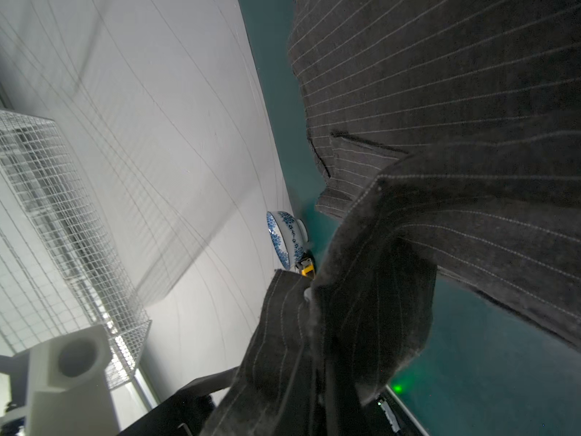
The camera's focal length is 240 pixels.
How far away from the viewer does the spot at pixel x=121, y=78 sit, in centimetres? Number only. 45.1
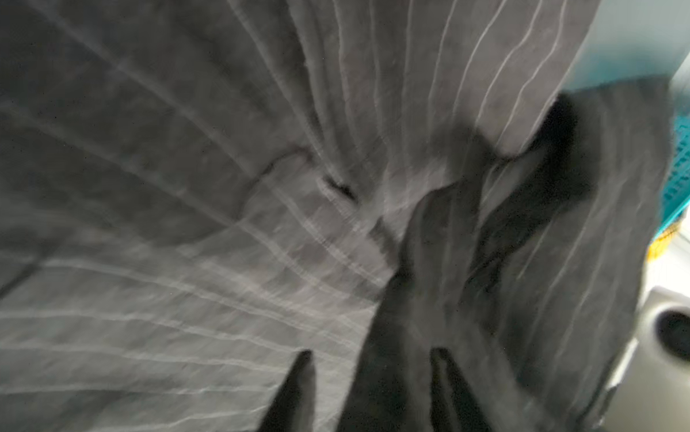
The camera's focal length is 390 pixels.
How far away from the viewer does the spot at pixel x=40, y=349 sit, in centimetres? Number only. 9.4
